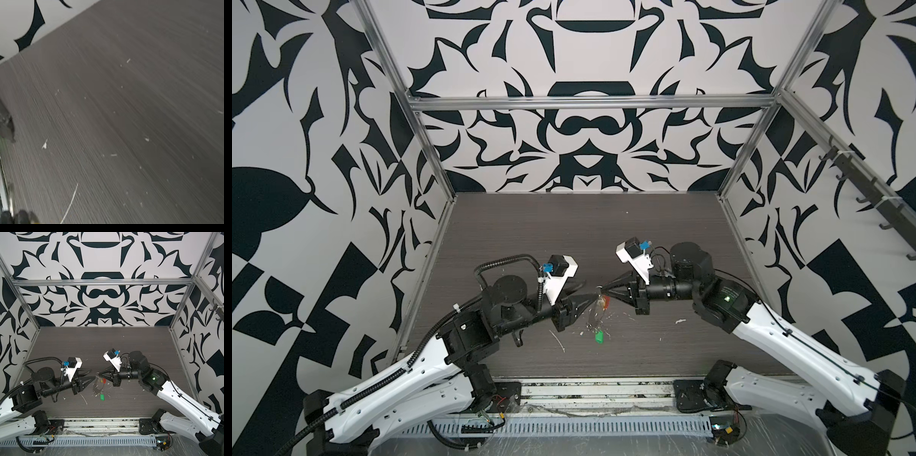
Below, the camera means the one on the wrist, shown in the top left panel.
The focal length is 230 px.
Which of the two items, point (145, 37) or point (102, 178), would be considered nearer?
point (102, 178)

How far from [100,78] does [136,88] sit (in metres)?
0.079

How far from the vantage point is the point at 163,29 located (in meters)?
0.571

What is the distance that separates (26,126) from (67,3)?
422mm

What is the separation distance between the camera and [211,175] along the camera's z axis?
396 millimetres

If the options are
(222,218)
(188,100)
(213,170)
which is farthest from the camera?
(188,100)

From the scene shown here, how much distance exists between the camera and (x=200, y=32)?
0.547 meters

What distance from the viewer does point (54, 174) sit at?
41.5cm

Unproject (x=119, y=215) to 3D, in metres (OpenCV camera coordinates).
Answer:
(0.005, 0.138, 0.374)

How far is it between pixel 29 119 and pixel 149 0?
41.0 centimetres

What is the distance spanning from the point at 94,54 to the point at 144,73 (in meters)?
0.126

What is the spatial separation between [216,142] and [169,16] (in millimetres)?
296

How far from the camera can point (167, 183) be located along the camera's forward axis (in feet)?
1.293

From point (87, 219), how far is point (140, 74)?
0.276 m

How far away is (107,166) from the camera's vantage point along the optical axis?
0.414 m

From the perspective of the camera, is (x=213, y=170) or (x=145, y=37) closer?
(x=213, y=170)

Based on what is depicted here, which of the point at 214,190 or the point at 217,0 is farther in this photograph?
the point at 217,0

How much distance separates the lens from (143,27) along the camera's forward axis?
58.6cm

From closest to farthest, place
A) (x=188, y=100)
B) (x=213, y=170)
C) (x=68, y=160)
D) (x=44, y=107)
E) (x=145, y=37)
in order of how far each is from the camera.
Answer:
(x=213, y=170), (x=68, y=160), (x=188, y=100), (x=44, y=107), (x=145, y=37)

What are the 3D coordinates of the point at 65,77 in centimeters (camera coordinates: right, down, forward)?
(-10.6, -7.5, 54.1)

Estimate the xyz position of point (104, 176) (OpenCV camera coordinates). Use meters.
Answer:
(-0.016, 0.098, 0.406)

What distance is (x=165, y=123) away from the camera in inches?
17.51

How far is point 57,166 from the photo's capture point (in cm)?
42.2
